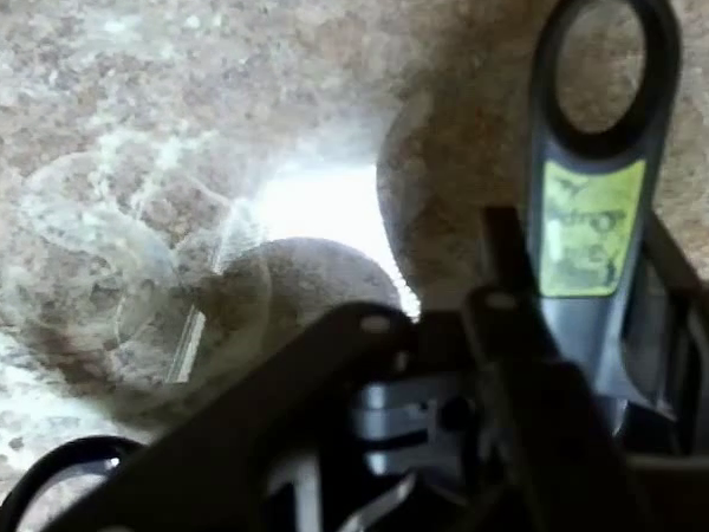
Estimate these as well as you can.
**Looking at the yellow-green label, how wide is it? (Unit: cm) Tell me briefly.**
Just about 1.5 centimetres.

**The yellow-green label — depth? (Unit: cm) Tell me briefly.**
It's roughly 14.5 centimetres from the lens.

